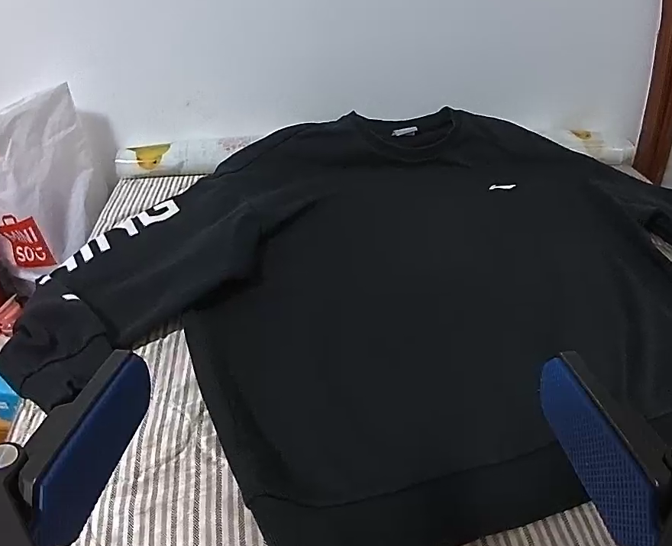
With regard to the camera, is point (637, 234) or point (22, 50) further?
point (22, 50)

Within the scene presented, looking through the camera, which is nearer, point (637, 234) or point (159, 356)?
point (159, 356)

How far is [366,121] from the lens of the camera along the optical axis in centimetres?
70.9

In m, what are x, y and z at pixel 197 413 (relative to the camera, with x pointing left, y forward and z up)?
(0.111, 0.359, -0.115)

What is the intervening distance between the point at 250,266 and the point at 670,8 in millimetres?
890

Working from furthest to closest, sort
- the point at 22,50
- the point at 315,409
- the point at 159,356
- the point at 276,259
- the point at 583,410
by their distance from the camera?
1. the point at 22,50
2. the point at 276,259
3. the point at 159,356
4. the point at 315,409
5. the point at 583,410

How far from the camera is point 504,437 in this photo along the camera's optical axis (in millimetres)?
328

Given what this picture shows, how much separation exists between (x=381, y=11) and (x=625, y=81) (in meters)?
0.510

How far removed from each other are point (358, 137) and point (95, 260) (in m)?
0.411

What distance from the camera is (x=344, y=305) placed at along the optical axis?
452 millimetres

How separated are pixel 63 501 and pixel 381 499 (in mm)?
262

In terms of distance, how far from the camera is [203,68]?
2.118 ft

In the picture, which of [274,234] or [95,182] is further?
[95,182]

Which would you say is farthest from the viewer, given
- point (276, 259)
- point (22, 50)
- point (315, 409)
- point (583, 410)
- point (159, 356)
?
point (22, 50)

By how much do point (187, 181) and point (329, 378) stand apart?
16.54 inches

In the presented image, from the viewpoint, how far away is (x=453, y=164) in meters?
0.704

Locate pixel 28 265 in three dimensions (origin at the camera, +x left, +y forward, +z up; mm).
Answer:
(492, 639, -1)

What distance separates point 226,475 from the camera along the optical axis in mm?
317

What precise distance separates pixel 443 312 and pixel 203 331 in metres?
0.223

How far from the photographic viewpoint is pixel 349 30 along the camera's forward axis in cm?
64.1

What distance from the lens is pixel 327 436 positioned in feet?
1.105

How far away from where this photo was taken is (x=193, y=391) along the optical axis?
376 mm

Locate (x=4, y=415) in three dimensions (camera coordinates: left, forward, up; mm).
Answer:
(446, 502, -207)
